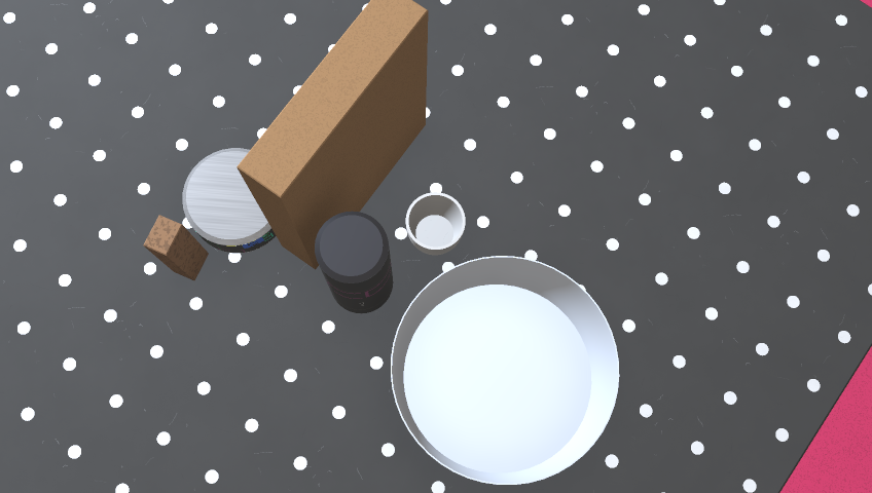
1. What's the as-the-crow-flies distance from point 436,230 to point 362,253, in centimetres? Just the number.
15.1
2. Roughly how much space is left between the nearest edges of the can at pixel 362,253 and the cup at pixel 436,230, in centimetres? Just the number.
2.5
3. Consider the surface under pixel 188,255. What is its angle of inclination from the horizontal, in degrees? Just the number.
90
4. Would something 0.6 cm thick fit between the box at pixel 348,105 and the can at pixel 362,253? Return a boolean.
True
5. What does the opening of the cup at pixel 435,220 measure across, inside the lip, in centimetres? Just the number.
4.4
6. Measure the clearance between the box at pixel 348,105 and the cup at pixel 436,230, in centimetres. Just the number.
4.0
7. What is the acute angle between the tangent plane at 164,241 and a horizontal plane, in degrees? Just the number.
0
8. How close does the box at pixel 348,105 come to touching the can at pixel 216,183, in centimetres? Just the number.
0.8
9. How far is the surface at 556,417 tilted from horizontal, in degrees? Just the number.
0
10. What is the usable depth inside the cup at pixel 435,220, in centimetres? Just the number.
4.0
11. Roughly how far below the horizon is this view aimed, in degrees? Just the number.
76
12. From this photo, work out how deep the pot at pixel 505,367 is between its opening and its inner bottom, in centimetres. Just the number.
6.7
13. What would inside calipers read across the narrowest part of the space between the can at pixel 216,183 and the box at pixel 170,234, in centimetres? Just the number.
0.6
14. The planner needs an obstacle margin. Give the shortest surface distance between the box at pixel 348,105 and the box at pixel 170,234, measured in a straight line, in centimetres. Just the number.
6.2
